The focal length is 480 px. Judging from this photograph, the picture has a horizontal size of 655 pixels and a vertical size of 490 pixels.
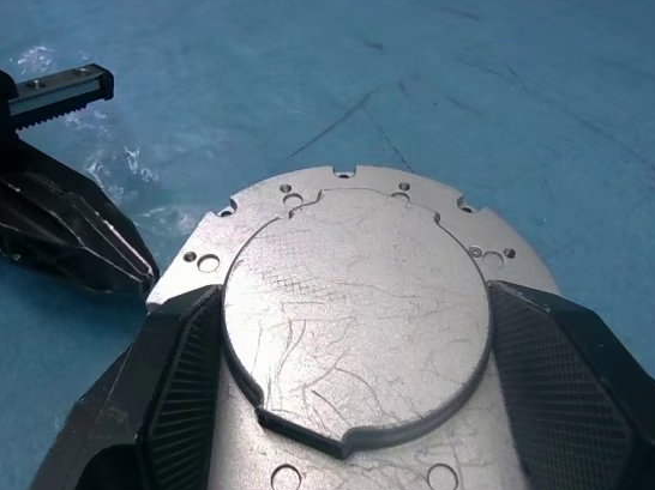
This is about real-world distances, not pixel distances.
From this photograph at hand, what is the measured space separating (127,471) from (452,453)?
0.054 meters

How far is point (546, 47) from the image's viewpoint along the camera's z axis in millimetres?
273

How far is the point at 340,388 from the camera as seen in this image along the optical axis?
86mm

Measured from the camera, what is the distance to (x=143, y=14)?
31.7 centimetres

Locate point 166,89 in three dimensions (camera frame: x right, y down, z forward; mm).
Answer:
(-87, -84, 251)

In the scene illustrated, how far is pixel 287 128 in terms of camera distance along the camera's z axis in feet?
0.733

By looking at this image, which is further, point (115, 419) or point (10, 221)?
point (10, 221)

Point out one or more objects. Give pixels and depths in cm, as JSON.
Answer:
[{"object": "lid", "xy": [354, 306], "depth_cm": 9.7}]

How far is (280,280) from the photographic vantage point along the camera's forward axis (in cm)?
10.1

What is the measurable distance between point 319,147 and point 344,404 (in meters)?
0.147

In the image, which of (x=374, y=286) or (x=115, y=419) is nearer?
(x=115, y=419)

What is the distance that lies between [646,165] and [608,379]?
0.559 feet

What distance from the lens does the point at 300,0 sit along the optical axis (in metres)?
0.323

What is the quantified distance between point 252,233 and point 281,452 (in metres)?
0.051

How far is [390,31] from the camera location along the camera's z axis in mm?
289

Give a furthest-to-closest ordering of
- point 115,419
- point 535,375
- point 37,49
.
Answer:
point 37,49 > point 535,375 > point 115,419

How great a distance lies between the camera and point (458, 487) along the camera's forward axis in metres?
0.081

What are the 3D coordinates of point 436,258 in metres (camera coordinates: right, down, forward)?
(0.024, 0.003, 0.105)
